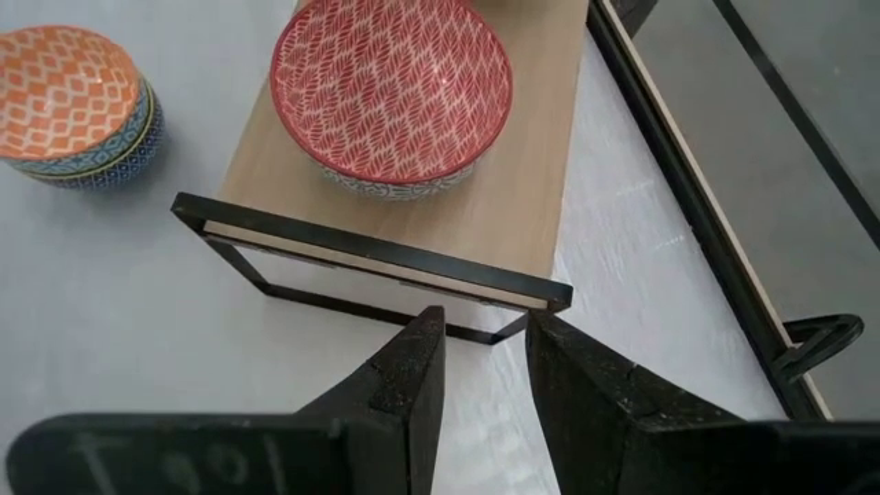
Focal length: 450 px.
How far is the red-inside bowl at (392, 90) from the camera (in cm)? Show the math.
Actual span ≈ 11.4 cm
Edge pixels: (271, 94), (512, 94)
Span in pixels = 512 - 271 = 241 px
Distance from the camera = focal length × actual span / span in pixels = 450 × 11.4 / 241 = 21.3 cm
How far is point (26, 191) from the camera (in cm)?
39.0
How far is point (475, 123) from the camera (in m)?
0.217
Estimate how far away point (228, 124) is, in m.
0.432
